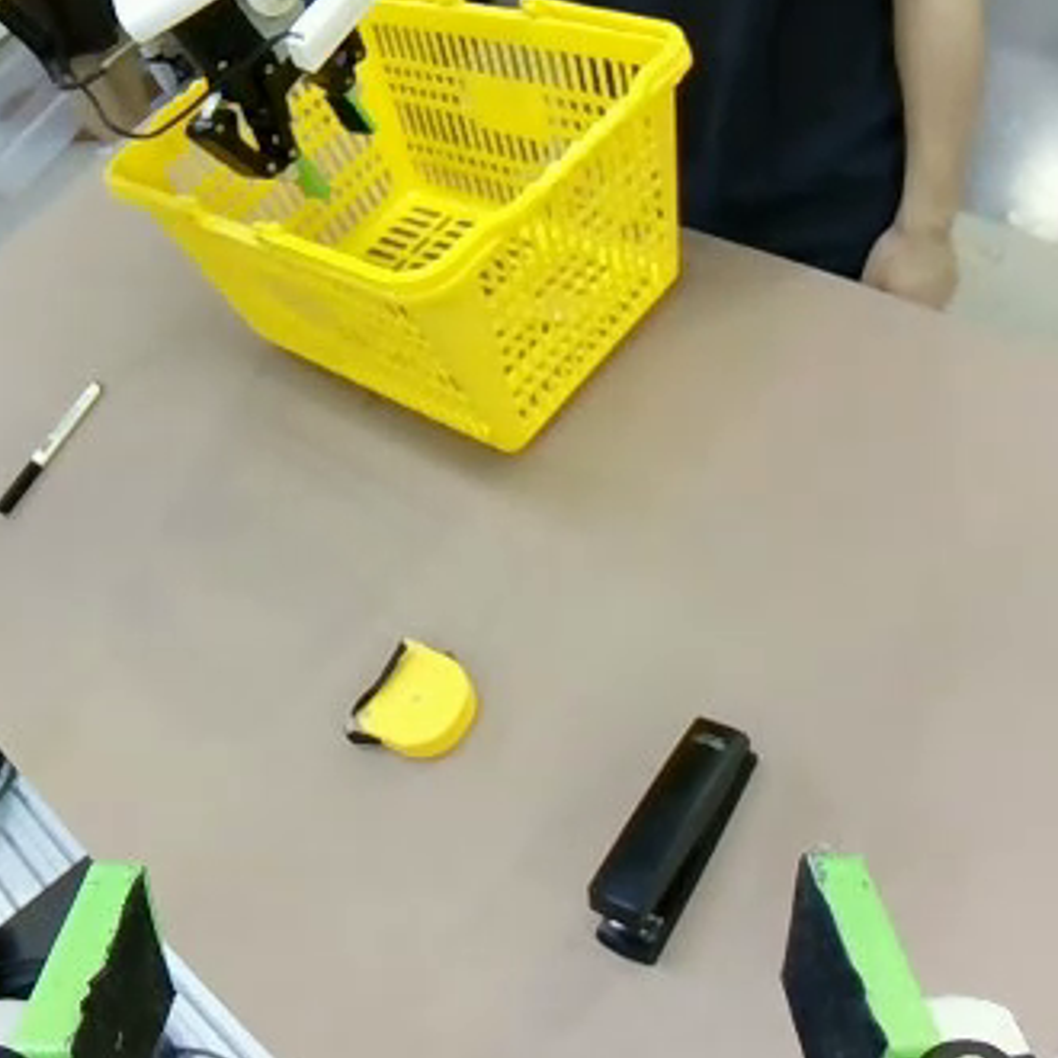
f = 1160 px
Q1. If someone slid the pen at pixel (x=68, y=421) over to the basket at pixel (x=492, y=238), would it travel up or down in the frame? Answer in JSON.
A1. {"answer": "up"}

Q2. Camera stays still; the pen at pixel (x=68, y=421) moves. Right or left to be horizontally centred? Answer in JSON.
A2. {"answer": "right"}

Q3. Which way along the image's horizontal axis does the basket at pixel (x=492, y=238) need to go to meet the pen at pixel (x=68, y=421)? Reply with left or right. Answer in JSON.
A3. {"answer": "left"}

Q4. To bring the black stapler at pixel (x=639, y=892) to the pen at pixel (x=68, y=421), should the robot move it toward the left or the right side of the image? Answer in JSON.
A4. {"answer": "left"}

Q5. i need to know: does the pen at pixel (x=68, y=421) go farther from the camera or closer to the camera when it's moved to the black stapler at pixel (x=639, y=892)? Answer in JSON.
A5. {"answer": "closer"}

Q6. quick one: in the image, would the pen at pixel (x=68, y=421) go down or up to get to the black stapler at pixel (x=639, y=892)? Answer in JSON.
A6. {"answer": "down"}

